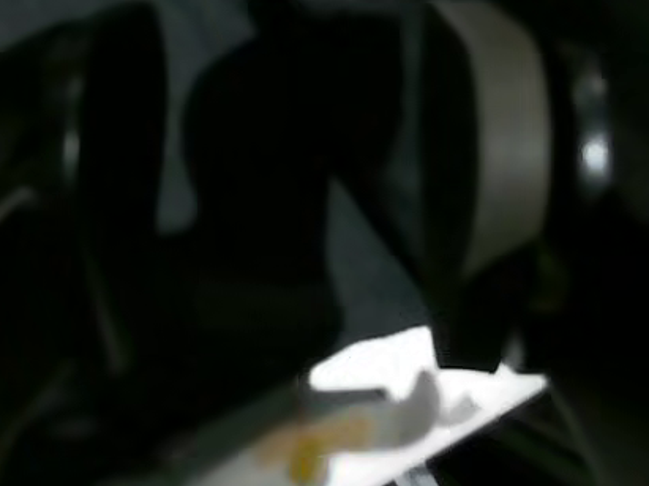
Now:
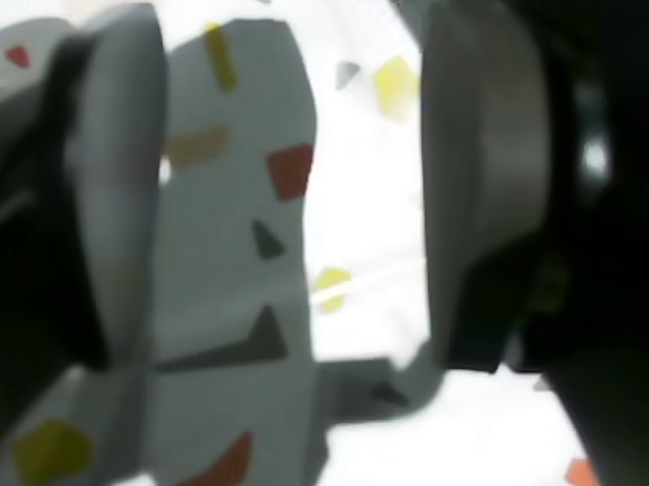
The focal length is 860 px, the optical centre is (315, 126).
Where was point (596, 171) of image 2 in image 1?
on the gripper
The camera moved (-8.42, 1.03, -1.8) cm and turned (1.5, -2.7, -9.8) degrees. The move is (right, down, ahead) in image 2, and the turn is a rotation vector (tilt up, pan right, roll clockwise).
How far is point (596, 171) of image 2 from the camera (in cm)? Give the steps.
Same point in image 1: it moves with the camera, so can't triangulate
Depth ≈ 8.4 cm
